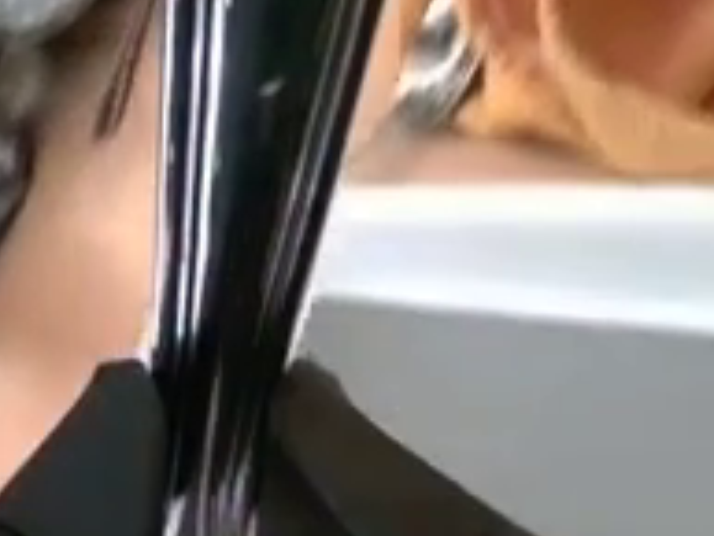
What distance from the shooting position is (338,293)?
40.1 cm

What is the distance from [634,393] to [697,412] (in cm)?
1.7

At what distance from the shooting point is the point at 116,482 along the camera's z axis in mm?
77

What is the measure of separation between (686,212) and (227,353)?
182 millimetres

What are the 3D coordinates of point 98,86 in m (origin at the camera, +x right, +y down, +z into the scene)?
(-0.133, -0.093, 0.602)

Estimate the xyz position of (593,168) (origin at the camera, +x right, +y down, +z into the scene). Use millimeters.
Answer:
(62, -28, 347)

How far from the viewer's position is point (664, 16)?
0.256m

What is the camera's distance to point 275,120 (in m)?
0.086

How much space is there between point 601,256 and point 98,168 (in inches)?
12.86

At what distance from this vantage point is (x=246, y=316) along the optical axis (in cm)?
9.5

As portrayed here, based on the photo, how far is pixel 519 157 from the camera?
37.0cm

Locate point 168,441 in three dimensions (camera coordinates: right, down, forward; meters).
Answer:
(-0.015, 0.014, 0.096)

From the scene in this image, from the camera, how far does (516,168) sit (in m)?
0.370

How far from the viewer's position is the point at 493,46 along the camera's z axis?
0.961 ft

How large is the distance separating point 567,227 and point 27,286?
0.362 m

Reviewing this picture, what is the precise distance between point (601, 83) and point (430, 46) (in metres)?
0.156

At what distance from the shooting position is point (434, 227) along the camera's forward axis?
0.324 m

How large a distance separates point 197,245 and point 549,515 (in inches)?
9.44
